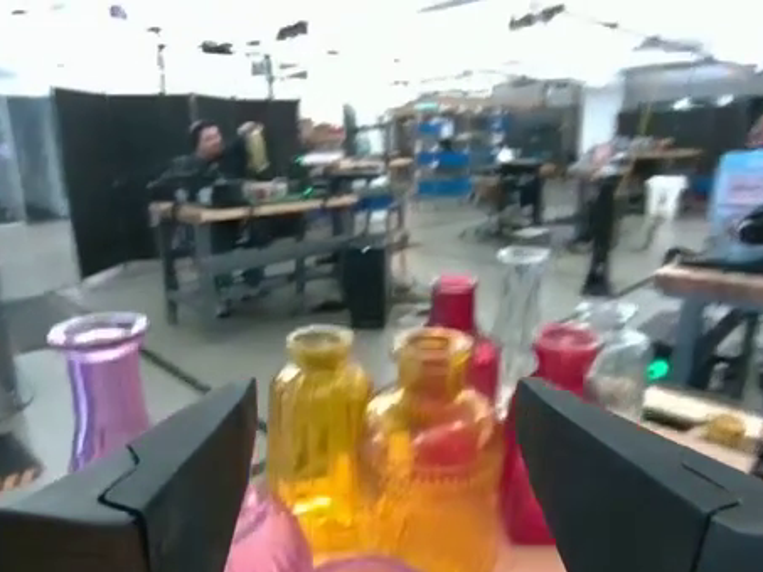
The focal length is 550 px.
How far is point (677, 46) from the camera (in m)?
4.75
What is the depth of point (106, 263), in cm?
437.5
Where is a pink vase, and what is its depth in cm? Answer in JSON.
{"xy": [270, 561], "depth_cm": 15.3}
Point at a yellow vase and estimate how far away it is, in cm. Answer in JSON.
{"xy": [432, 431], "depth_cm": 21.8}
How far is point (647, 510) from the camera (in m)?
0.07
